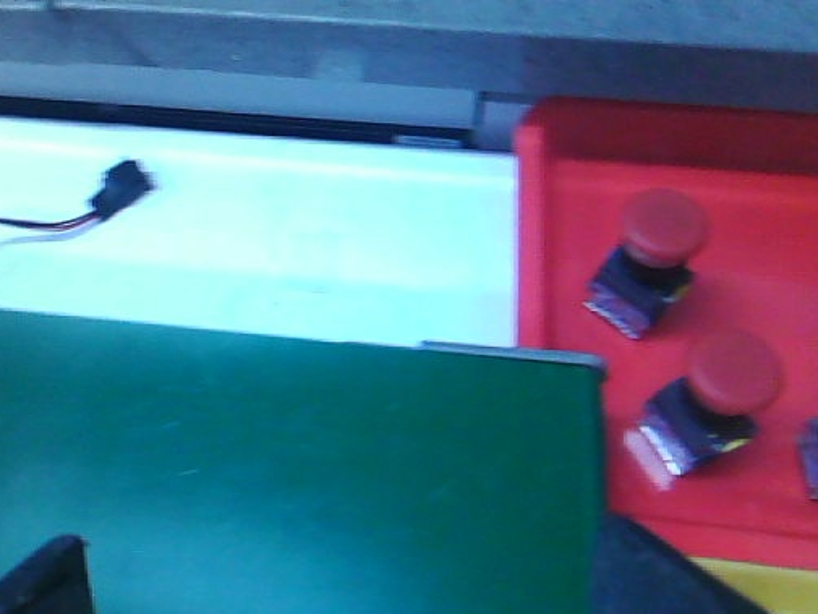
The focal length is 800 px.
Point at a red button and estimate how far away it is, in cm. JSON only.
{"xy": [732, 365], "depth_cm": 32.6}
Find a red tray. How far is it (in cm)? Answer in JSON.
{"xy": [771, 177], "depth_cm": 45.6}
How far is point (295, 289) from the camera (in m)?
0.45
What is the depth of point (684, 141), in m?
0.45
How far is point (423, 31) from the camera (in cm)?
39.7
